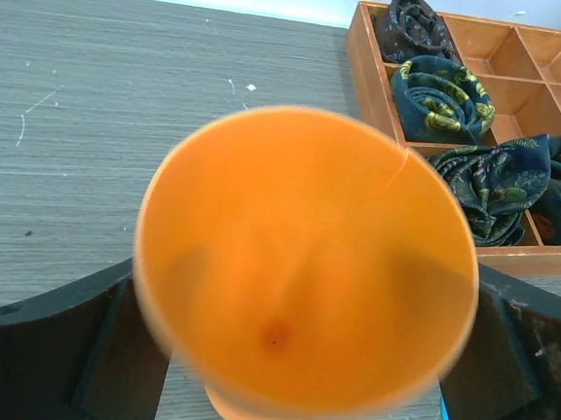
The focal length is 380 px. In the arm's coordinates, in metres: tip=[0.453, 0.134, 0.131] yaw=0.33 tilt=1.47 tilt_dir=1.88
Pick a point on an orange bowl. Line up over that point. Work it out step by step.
Orange bowl: at (306, 270)
Spot straight below the gripper: (300, 242)
Offset right in the picture: about 0.002 m
Offset up in the picture: about -0.012 m
Picture right, in the arm's axes = (cos(yaw), sin(yaw)) = (cos(0.33), sin(0.33)) = (0.946, 0.324)
Picture up, in the arm's axes = (-sin(yaw), cos(yaw)) = (-0.324, 0.946)
Move = offset right * picture right + offset up * picture up = 0.002 * (0.946, 0.324) + (-0.012) * (-0.324, 0.946) = (0.006, -0.011) m
Goal = tip + move = (0.453, 0.134) + (0.006, -0.011) = (0.459, 0.123) m
Distance to move = sqrt(0.006^2 + (-0.011)^2) = 0.013 m
Lined up already (within 0.02 m)? 0.013 < 0.02, so yes
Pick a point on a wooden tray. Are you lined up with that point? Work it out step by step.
Wooden tray: at (552, 83)
Spot straight below the gripper: (300, 242)
Offset right in the picture: about 0.251 m
Offset up in the picture: about 0.222 m
Picture right, in the arm's axes = (cos(yaw), sin(yaw)) = (cos(0.33), sin(0.33)) = (0.946, 0.324)
Picture up, in the arm's axes = (-sin(yaw), cos(yaw)) = (-0.324, 0.946)
Move = offset right * picture right + offset up * picture up = 0.251 * (0.946, 0.324) + 0.222 * (-0.324, 0.946) = (0.166, 0.291) m
Goal = tip + move = (0.453, 0.134) + (0.166, 0.291) = (0.619, 0.425) m
Distance to move = sqrt(0.166^2 + 0.291^2) = 0.335 m
Lined up (within 0.02 m)? 0.335 >= 0.02, so no
